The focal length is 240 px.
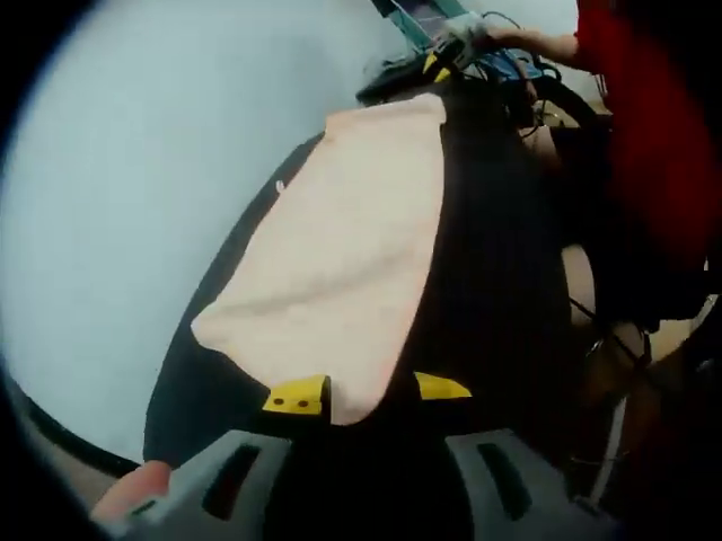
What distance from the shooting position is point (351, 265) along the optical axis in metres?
0.218

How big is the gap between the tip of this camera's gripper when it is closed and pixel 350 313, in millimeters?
70

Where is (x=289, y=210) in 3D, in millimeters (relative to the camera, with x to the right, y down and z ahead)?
(-134, -108, 389)

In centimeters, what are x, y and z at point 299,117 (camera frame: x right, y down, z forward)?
(-27.8, -63.6, 80.4)

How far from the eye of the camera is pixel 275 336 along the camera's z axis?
8.66 inches

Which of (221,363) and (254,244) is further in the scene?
(254,244)

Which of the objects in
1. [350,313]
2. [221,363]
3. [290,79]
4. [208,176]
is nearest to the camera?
[350,313]

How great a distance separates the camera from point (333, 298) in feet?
0.687

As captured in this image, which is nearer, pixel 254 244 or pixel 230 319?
pixel 230 319

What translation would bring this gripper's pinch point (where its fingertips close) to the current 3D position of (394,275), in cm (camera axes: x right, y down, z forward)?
(2.4, -4.8, 6.8)

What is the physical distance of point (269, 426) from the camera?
0.064 m

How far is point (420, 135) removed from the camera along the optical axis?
32.3cm

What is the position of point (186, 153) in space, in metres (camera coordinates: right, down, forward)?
(-0.499, -0.329, 0.458)

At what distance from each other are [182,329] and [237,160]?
1.691 feet

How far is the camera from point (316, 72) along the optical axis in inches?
33.77

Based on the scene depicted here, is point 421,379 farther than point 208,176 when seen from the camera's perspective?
No

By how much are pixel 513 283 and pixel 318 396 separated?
0.132m

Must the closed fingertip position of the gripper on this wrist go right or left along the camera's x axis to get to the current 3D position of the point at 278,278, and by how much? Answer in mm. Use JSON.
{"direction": "left", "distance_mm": 103}

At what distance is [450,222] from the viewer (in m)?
0.194

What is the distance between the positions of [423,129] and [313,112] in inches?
31.12

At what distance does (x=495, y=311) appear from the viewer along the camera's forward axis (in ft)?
0.432

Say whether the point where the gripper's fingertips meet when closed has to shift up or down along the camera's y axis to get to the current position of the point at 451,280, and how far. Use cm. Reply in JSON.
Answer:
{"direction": "up", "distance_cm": 4.5}

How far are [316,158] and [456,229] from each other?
41.5cm

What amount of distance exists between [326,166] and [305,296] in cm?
30.1

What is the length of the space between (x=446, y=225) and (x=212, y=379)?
33.2 centimetres

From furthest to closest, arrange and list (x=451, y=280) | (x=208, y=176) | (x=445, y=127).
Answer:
(x=208, y=176) > (x=445, y=127) > (x=451, y=280)

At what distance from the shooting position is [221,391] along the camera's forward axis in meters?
0.224
